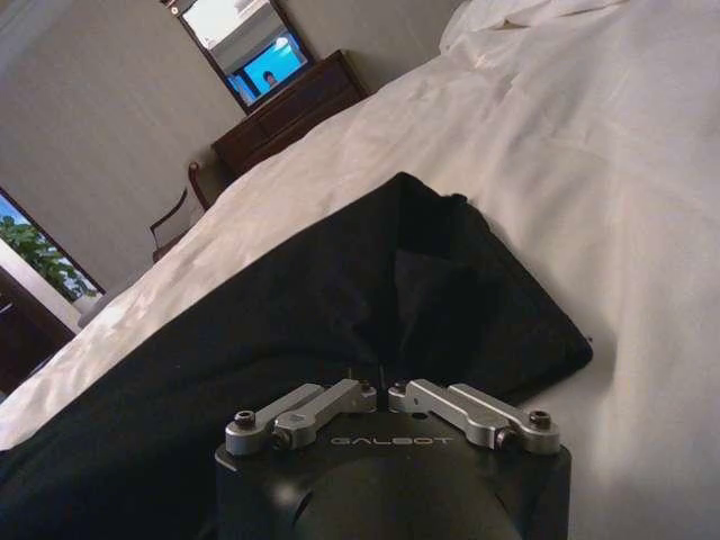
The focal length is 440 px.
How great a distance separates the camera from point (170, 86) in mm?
3527

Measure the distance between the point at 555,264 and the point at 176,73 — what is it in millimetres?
3936

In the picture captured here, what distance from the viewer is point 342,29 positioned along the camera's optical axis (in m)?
3.291

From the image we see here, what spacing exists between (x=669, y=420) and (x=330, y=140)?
37.59 inches

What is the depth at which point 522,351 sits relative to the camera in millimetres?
196

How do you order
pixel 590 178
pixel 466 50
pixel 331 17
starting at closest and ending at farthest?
pixel 590 178, pixel 466 50, pixel 331 17

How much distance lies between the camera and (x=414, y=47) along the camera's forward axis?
3.315 meters

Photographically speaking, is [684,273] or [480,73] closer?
[684,273]

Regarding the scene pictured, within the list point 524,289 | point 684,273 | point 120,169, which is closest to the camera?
point 684,273

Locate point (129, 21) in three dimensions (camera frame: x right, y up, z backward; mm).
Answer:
(-1717, 1927, -3330)

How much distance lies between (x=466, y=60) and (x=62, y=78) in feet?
12.779

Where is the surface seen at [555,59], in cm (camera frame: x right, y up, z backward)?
(19.2, 20.5, -41.7)

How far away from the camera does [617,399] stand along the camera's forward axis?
0.502ft

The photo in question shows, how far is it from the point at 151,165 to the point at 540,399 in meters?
4.216

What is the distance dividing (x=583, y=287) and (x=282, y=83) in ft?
11.950

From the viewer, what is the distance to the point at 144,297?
722 mm

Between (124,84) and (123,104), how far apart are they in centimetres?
15.2

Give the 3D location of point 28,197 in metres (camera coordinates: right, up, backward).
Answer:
(-3.015, 0.707, -4.033)

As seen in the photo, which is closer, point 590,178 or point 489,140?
point 590,178

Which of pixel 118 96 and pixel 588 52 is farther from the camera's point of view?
pixel 118 96

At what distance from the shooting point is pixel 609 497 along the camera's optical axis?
13.5cm

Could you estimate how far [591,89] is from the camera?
328 millimetres

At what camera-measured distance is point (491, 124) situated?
39.1cm
